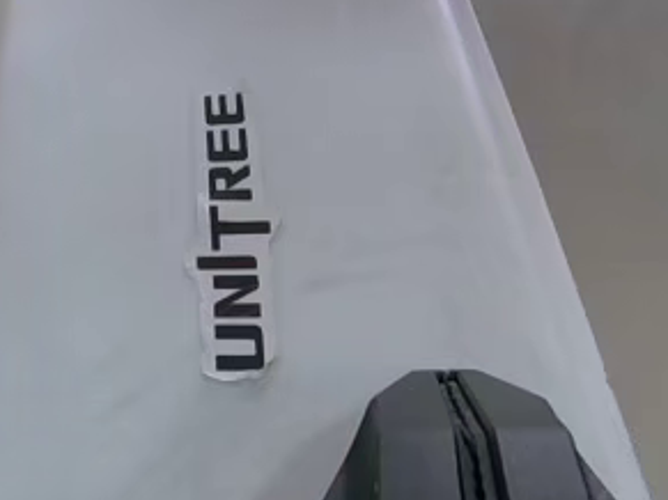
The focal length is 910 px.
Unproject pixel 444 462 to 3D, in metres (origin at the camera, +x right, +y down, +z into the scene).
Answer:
(0.009, 0.017, 0.071)

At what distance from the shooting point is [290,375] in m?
0.110

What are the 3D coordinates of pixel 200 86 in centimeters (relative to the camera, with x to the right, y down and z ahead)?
(-2.1, -2.5, 14.7)

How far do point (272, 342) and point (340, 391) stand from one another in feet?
0.038

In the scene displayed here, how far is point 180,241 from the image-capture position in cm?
12.7

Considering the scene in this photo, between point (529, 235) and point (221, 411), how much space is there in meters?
0.048

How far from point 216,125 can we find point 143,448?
53 millimetres

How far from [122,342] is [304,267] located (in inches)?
1.00

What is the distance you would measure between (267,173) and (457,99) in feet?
0.110

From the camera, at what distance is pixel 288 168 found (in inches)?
5.17

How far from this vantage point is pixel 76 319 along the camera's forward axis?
0.409 ft

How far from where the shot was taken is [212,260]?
0.123 metres

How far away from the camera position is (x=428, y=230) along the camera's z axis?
12.3 centimetres

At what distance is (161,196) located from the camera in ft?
0.437

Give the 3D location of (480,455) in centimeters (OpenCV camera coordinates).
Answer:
(1.2, 1.7, 7.2)

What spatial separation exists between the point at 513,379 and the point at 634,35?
0.358ft

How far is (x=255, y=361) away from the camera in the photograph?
112 millimetres

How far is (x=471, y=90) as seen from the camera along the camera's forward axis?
146 mm

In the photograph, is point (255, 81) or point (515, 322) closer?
point (515, 322)
